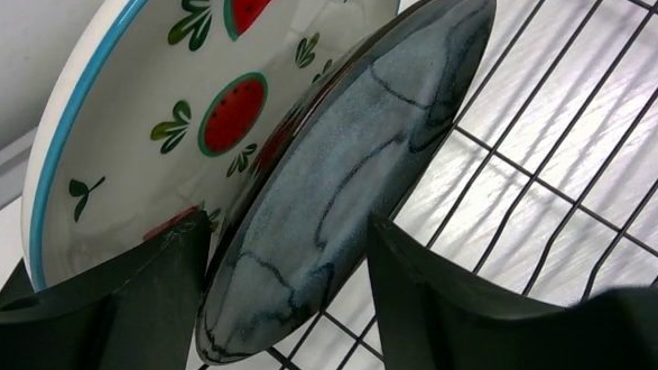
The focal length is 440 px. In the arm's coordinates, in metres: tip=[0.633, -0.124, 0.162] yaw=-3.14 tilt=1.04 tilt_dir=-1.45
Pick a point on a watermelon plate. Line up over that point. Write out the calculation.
Watermelon plate: pixel (165, 67)
Where the gripper would land: (333, 230)
Offset right in the image ≈ -0.029 m
Offset up in the image ≈ 0.045 m
Image right, in the arm's axes = (cos(yaw), sin(yaw)) = (cos(-3.14), sin(-3.14)) = (-1.000, -0.002)
Image up, in the arm's axes = (-sin(yaw), cos(yaw)) = (0.002, -1.000)
Move = offset right × image right + offset up × image up = -0.029 × (-1.000, -0.002) + 0.045 × (0.002, -1.000) = (0.029, -0.045) m
Target = tip + move = (0.633, -0.124) + (0.029, -0.045) = (0.662, -0.169) m
Length of the move = √(0.029² + (-0.045)²) = 0.054 m
Lined up before moving (within 0.02 m)? 0.054 ≥ 0.02, so no
